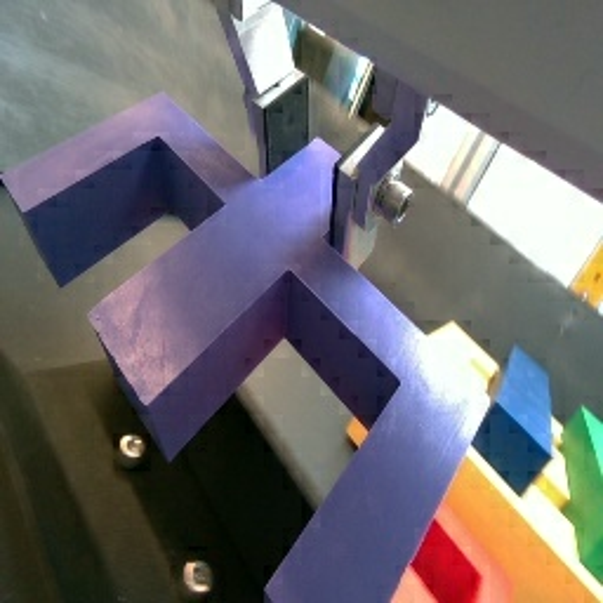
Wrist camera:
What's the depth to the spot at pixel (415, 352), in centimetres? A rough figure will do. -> Maybe 11 centimetres.
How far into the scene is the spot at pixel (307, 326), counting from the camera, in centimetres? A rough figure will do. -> Roughly 12 centimetres from the viewpoint.
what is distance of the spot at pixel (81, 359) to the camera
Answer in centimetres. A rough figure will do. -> I'd estimate 19 centimetres.
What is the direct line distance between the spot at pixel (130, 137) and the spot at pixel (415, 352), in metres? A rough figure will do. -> Approximately 0.12 metres.
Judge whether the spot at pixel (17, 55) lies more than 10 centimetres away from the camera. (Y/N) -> Y
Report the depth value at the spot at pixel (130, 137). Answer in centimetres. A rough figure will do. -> Somewhere near 14 centimetres.
